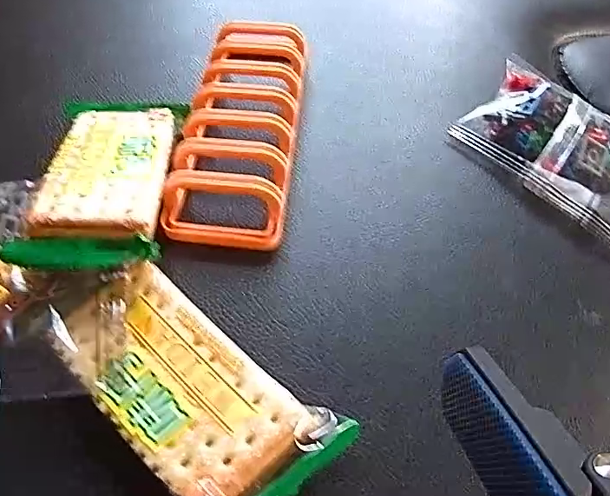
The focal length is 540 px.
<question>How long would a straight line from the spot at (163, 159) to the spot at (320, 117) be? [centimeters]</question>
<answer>9.0 cm</answer>
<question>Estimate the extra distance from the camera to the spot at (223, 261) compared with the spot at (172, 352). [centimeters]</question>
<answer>4.5 cm</answer>
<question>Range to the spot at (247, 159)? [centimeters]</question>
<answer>23.9 cm</answer>
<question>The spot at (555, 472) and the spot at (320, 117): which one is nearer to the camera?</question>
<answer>the spot at (555, 472)</answer>
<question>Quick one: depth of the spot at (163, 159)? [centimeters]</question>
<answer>20.3 cm</answer>
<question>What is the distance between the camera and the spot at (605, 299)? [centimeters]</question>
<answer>20.8 cm</answer>
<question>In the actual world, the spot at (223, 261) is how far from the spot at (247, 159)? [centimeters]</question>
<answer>5.4 cm</answer>
